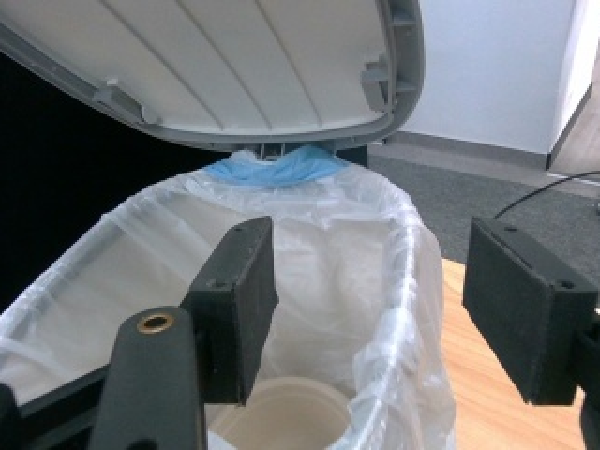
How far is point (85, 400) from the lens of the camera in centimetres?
6.8

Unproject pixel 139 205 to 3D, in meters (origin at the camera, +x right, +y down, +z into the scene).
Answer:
(-0.096, -0.012, 0.256)

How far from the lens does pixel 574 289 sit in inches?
2.57

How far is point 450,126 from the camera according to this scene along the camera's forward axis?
1714 millimetres

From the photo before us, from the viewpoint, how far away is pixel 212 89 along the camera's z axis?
0.706 ft

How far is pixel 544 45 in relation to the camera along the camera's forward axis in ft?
4.332

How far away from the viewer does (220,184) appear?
0.255 metres

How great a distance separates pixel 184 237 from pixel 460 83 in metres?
1.599

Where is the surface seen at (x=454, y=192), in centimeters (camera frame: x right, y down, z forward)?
(60.9, -12.9, 155.5)

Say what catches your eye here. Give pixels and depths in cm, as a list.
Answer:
- bin [314, 244]: 24.9 cm
- lid [220, 64]: 19.6 cm

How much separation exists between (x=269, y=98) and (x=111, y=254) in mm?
128

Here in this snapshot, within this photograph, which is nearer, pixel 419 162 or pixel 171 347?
pixel 171 347

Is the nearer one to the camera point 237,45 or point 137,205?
point 237,45

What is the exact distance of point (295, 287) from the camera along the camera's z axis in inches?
10.88

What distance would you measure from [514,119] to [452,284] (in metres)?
1.359

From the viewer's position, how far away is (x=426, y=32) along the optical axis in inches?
60.76

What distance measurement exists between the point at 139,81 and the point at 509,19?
1.520 metres

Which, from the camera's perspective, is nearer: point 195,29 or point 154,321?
point 154,321
